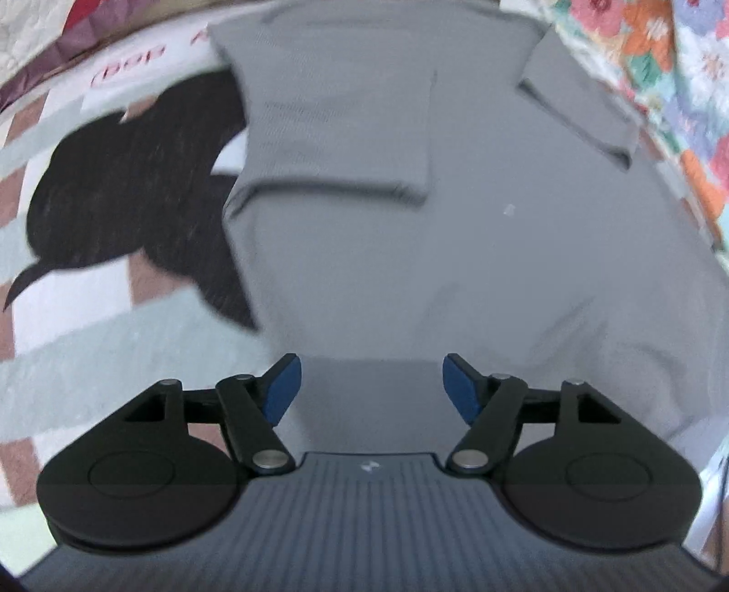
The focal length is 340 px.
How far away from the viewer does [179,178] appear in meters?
0.205

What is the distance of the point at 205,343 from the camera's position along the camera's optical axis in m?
0.180

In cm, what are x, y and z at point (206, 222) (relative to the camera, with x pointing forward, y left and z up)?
(20.0, 10.6, 4.3)

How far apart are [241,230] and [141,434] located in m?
0.157

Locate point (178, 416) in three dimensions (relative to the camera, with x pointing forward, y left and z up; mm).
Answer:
(72, 48, -32)

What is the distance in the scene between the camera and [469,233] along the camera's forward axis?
0.747ft

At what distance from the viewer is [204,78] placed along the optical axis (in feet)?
0.776

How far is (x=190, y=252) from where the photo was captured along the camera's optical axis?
0.193m

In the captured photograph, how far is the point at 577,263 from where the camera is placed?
0.241 metres

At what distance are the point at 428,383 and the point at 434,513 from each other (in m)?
0.149

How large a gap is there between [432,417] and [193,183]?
8.61 inches

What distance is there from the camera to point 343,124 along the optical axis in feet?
0.748

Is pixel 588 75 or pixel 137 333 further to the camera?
pixel 588 75

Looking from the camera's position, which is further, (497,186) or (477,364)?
(497,186)

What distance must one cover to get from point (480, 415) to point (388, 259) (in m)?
0.144

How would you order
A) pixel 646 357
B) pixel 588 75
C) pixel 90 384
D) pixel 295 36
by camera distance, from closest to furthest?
pixel 90 384
pixel 646 357
pixel 295 36
pixel 588 75

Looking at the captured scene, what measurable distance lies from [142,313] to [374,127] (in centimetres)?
20.6

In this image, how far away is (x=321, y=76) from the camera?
239 mm

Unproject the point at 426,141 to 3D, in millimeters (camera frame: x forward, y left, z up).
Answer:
(239, -43, 112)

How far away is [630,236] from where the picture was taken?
268mm

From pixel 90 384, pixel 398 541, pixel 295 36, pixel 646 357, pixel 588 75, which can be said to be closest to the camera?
pixel 398 541

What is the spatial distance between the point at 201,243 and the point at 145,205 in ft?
0.193

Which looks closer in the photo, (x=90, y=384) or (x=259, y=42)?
(x=90, y=384)
